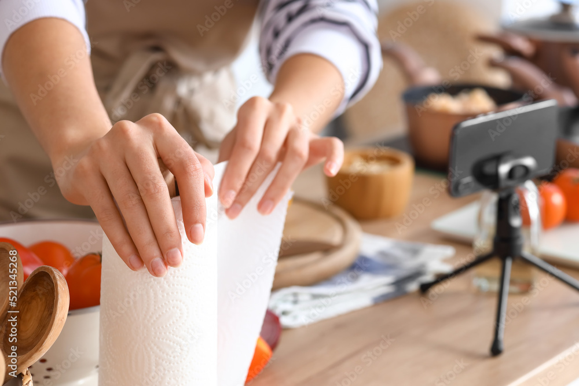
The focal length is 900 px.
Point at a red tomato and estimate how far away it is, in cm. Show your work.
Pixel: (84, 282)
Edge pixels: (81, 308), (89, 253)
Apparent span = sqrt((89 - 81)^2 + (308 - 253)^2) = 56 px
Actual span ≈ 4.9 cm
Depth = focal length * actual span / apparent span = 900 * 4.9 / 56 = 78.8 cm
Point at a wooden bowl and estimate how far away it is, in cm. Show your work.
Pixel: (373, 183)
Edge pixels: (328, 197), (413, 170)
Apparent span = sqrt((413 - 328)^2 + (197 - 170)^2) = 89 px
Actual span ≈ 12.4 cm
Depth = focal length * actual span / apparent span = 900 * 12.4 / 89 = 125.4 cm
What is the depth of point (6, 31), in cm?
87.4
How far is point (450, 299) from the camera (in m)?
1.018
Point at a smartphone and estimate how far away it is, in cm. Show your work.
Pixel: (502, 148)
Edge pixels: (448, 176), (557, 121)
Apparent span = sqrt((557 - 448)^2 + (176 - 121)^2) = 122 px
Actual span ≈ 13.1 cm
Depth = focal length * actual span / apparent span = 900 * 13.1 / 122 = 96.6 cm
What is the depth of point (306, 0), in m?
1.028
